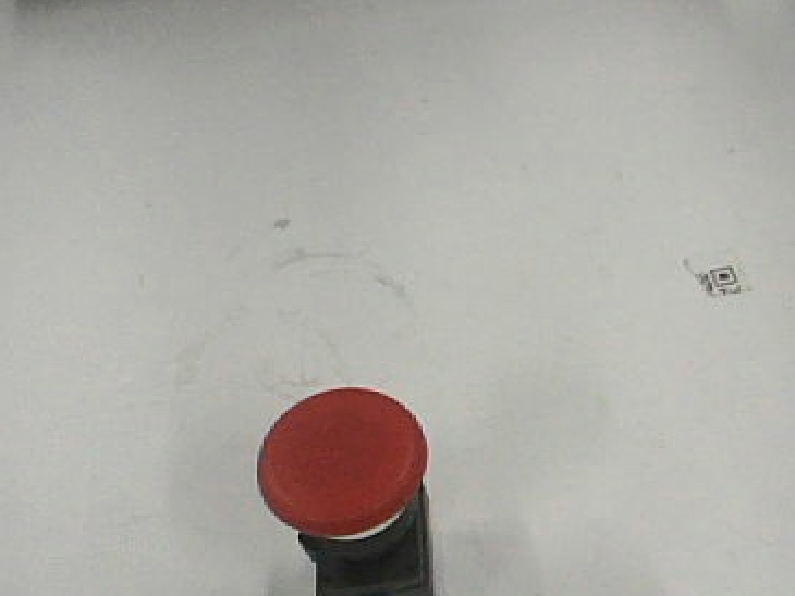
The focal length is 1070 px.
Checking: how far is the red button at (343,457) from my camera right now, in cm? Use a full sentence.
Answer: Seen from the camera, the red button at (343,457) lies at a depth of 25 cm.
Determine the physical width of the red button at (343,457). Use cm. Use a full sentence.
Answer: In reality, the red button at (343,457) is 4 cm wide.
